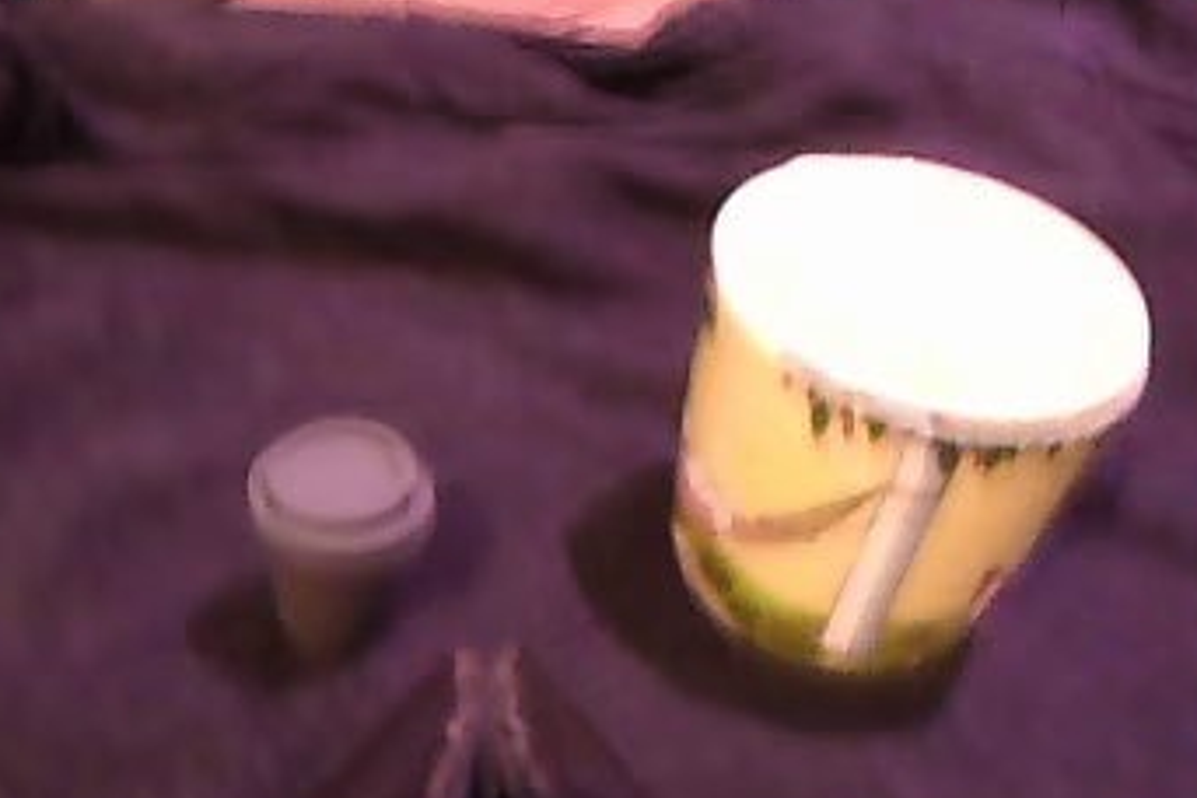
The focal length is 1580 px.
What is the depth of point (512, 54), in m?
0.47
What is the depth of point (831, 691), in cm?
32.2
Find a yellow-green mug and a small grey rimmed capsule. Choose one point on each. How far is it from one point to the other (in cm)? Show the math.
Yellow-green mug: at (908, 414), depth ~ 27.9 cm
Small grey rimmed capsule: at (344, 523), depth ~ 29.9 cm
Difference across the image ~ 10.3 cm
Depth difference = 29.9 - 27.9 = 2.0 cm
Distance = sqrt(difference across the image**2 + depth difference**2) = sqrt(10.3**2 + 2.0**2) = 10.5 cm
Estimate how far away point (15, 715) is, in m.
0.30
